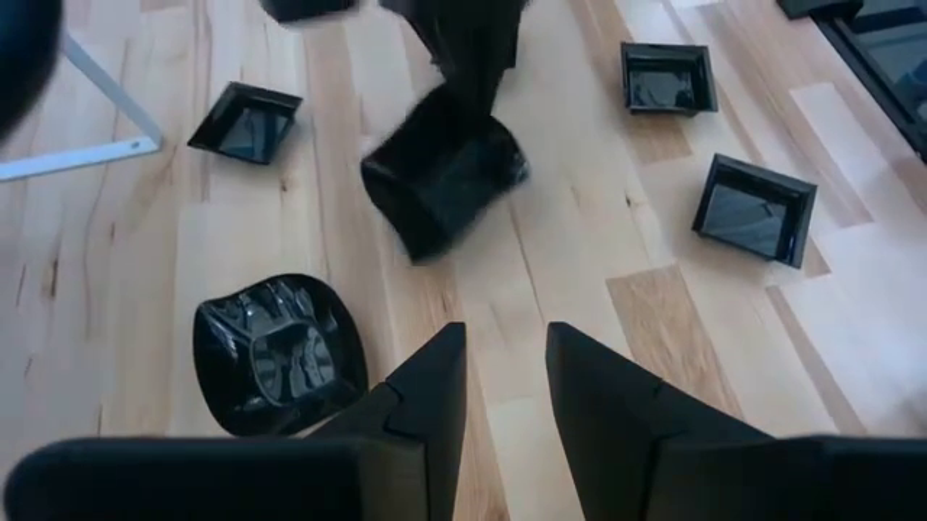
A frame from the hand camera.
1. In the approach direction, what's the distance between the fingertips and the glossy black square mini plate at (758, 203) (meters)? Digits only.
0.194
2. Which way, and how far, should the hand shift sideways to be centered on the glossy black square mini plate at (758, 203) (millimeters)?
173 right
